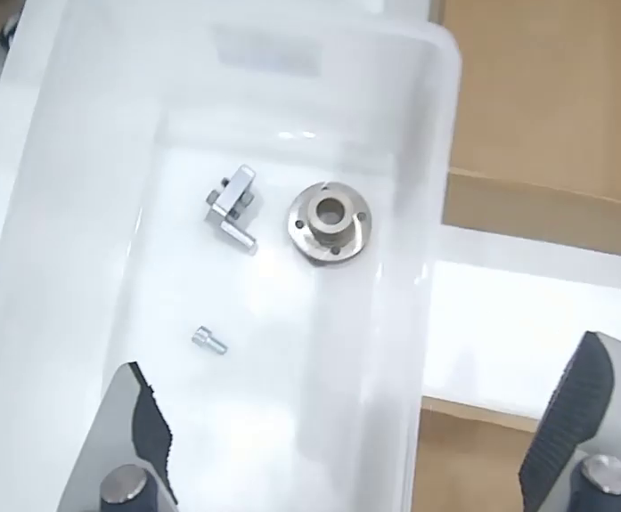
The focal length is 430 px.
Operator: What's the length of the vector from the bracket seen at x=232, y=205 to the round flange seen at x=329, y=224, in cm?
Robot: 6.5 cm
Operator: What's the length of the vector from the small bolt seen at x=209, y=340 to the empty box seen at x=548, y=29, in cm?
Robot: 35.3 cm
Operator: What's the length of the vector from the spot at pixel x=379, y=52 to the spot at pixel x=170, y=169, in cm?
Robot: 15.7 cm
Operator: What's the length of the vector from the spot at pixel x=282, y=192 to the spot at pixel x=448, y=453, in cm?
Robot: 20.7 cm
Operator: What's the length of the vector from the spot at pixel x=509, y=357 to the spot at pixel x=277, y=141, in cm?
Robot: 22.0 cm
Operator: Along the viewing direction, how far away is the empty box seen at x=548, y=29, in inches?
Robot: 13.2 in
